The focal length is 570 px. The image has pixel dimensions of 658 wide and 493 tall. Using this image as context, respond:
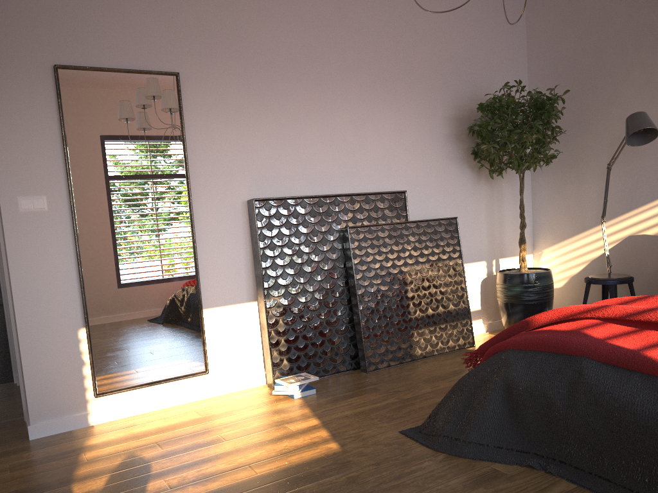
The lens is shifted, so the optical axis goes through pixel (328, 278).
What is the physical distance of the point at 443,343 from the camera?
4281 mm

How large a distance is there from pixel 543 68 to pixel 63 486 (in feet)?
15.3

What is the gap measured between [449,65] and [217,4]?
1.92 meters

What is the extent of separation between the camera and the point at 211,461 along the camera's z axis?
2659mm

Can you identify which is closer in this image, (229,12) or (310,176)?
(229,12)

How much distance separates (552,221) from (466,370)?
188cm

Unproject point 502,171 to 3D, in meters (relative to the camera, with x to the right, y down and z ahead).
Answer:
(1.38, -0.85, 4.55)

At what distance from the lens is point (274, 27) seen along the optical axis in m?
3.73

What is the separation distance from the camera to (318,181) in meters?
3.96

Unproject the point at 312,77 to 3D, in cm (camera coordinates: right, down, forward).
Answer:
(-11, -137, 389)

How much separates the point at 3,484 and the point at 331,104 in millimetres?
2975

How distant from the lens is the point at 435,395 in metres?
3.36

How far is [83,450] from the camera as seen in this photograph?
2.91 metres

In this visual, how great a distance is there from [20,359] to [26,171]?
1.09m

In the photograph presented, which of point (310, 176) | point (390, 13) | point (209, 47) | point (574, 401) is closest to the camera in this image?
point (574, 401)

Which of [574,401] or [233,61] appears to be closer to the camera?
[574,401]

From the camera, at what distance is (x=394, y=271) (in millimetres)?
4094

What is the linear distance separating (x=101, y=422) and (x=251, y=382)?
0.94 m

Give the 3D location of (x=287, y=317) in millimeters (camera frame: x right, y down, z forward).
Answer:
(-274, 262, 3758)

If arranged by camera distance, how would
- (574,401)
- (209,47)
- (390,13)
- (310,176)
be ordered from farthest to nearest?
(390,13) → (310,176) → (209,47) → (574,401)

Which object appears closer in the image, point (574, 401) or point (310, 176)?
point (574, 401)

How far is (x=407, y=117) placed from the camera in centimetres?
433

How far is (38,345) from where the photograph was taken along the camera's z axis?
3118 millimetres
